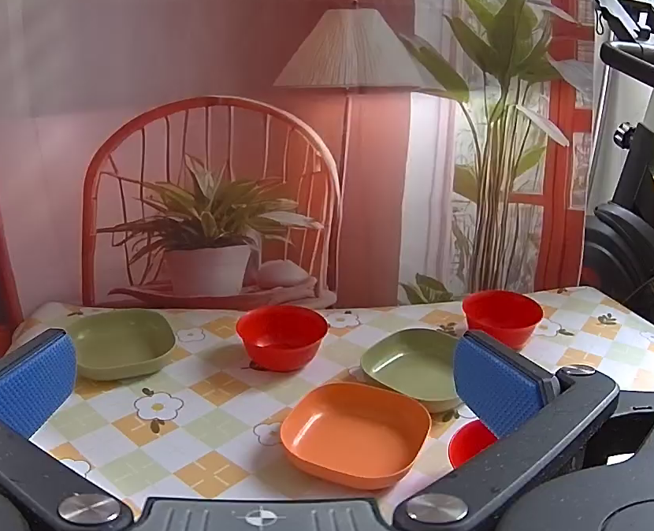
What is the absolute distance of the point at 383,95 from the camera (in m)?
0.90

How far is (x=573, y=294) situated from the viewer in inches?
37.66

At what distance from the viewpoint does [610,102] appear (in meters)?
1.40

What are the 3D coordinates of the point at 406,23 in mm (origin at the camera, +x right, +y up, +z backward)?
(132, 374, -862)

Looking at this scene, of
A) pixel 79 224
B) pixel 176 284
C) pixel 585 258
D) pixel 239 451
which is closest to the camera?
pixel 239 451

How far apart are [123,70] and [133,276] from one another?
340 mm

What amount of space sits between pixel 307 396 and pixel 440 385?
0.17 m

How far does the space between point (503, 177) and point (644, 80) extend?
322 millimetres

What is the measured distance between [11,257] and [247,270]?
39.0cm

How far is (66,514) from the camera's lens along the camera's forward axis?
0.195 ft

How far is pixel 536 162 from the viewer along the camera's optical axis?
3.375 ft

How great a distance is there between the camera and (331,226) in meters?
0.98

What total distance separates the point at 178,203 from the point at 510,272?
633 millimetres

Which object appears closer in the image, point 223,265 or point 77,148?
point 77,148

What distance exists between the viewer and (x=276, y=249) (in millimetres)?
978

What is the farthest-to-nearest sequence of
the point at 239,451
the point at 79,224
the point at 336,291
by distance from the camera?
1. the point at 336,291
2. the point at 79,224
3. the point at 239,451

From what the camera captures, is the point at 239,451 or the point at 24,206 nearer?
the point at 239,451

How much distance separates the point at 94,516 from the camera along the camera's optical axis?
6.0 centimetres

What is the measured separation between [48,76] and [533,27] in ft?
2.62

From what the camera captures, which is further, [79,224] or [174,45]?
[79,224]

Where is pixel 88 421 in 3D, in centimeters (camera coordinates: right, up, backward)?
(-27.0, -18.8, -62.7)

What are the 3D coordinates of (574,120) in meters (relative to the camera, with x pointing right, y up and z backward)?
(0.472, 0.259, -1.018)

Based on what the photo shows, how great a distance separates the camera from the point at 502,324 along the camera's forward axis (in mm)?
849
